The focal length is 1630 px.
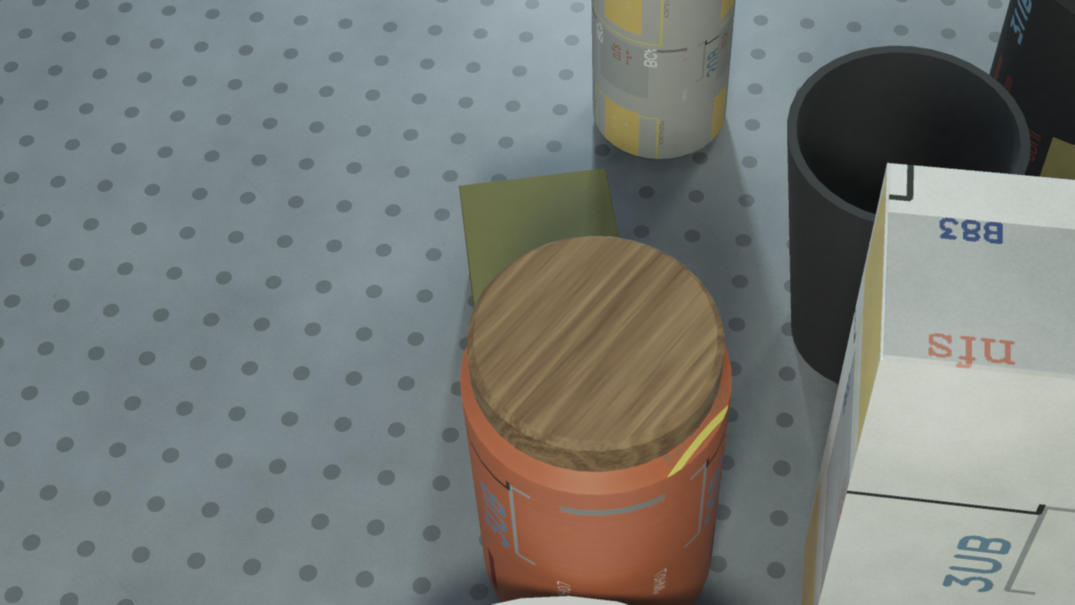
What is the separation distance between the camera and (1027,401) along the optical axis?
360mm

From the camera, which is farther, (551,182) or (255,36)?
(255,36)

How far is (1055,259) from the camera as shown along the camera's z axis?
0.368 metres

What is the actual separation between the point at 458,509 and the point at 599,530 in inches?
4.55

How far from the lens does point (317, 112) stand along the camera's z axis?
66.4cm

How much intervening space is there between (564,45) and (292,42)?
0.115 metres

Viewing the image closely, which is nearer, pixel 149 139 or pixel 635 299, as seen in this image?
pixel 635 299

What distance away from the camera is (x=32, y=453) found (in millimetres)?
577

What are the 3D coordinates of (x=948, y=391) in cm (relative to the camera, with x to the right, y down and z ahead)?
(9.1, 2.0, 36.1)

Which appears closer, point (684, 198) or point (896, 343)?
point (896, 343)

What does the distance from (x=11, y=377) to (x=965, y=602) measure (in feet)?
1.141

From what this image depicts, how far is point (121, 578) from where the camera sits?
1.798ft

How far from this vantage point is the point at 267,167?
0.648 m

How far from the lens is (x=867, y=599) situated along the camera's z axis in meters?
0.452

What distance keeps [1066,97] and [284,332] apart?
0.296m

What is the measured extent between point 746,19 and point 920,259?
0.335m

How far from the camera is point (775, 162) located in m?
0.641

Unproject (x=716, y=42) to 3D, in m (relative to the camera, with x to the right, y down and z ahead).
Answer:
(0.065, -0.095, 0.595)

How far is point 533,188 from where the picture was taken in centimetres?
57.1

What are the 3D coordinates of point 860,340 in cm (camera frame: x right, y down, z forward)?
(8.1, 1.0, 41.0)

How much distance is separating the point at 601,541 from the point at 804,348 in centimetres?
15.5

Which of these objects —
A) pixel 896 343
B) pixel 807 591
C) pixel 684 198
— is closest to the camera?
pixel 896 343

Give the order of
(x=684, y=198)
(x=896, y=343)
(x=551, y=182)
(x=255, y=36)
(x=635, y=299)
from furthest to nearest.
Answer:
(x=255, y=36), (x=684, y=198), (x=551, y=182), (x=635, y=299), (x=896, y=343)
